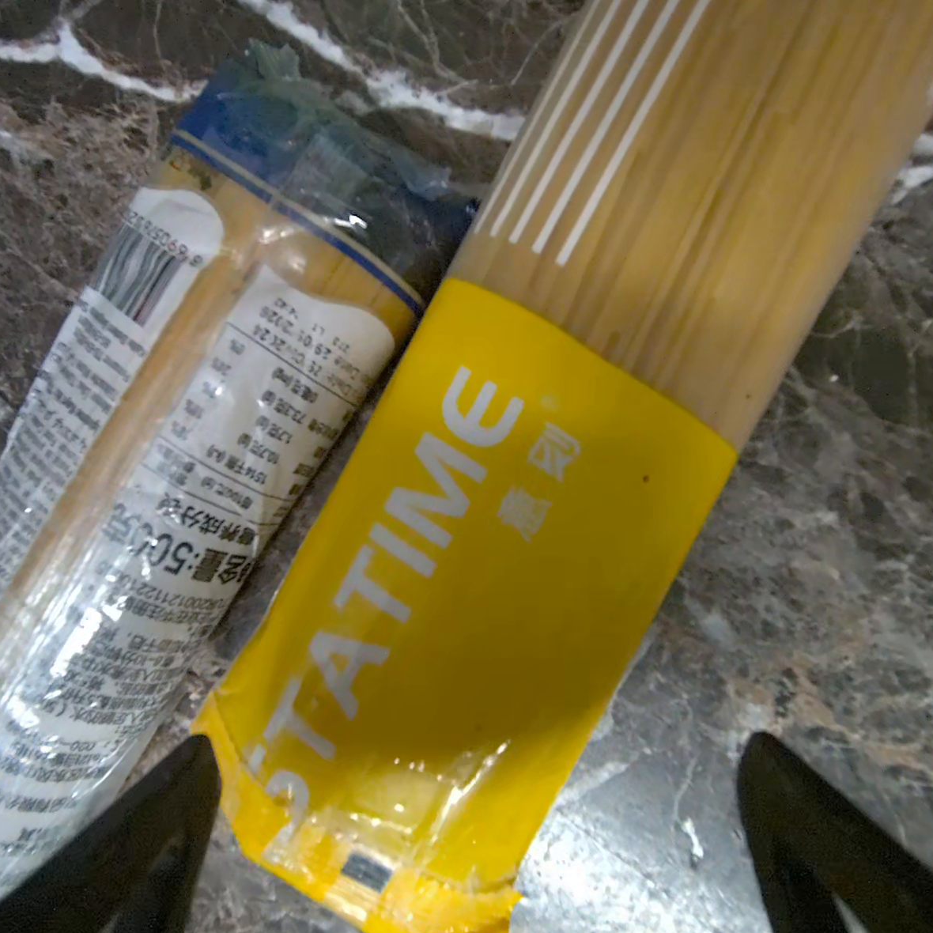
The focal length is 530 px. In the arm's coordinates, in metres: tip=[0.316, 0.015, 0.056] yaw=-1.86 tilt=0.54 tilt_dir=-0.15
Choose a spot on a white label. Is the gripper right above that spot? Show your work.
White label: pixel (296, 360)
Where the gripper would land: (475, 731)
Offset right in the picture ≈ -0.039 m
Offset up in the picture ≈ 0.073 m
Picture right, in the arm's axes = (cos(yaw), sin(yaw)) = (cos(-1.86), sin(-1.86)) = (-0.285, -0.958)
Picture up, in the arm's axes = (-sin(yaw), cos(yaw)) = (0.958, -0.285)
Move = offset right · picture right + offset up · picture up = -0.039 · (-0.285, -0.958) + 0.073 · (0.958, -0.285) = (0.081, 0.017) m
New position = tip + move = (0.316, 0.015) + (0.081, 0.017) = (0.397, 0.032) m
Distance to move = √(0.081² + 0.017²) = 0.083 m
Lined up (within 0.02 m)? 0.083 ≥ 0.02, so no
